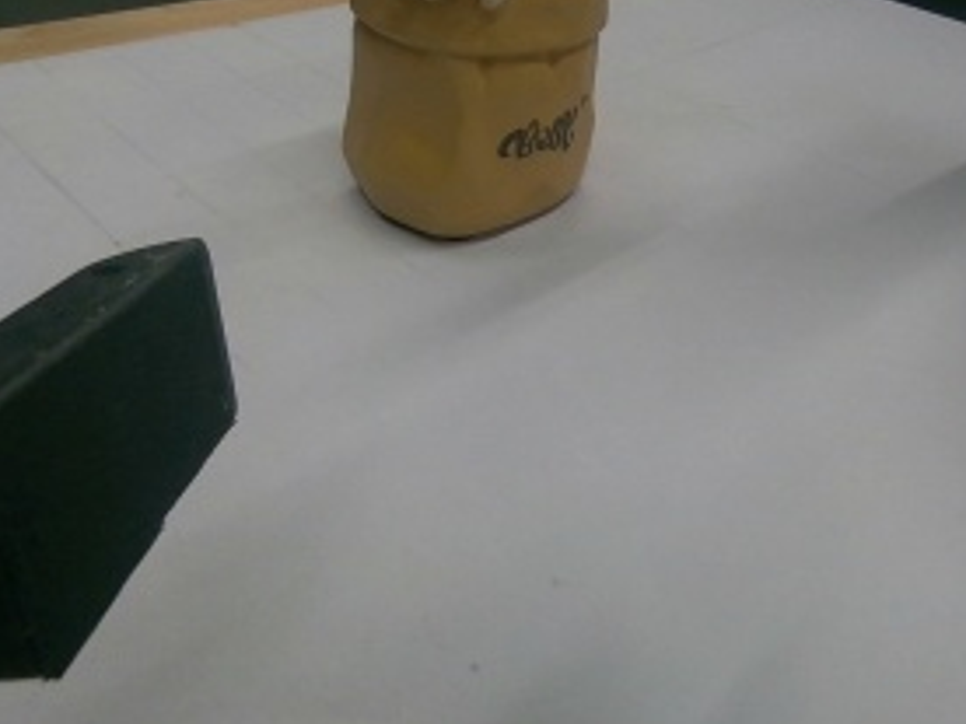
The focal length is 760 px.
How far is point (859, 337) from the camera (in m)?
0.227
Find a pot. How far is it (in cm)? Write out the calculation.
Pixel: (474, 89)
Opposite edges: (351, 60), (592, 73)
Span in pixels = sqrt((592 - 351)^2 + (73 - 60)^2) = 241 px
Real span ≈ 7.3 cm
Distance from the camera = focal length * real span / span in pixels = 760 * 7.3 / 241 = 23.0 cm
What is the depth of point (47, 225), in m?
0.228
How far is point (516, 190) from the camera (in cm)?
23.8
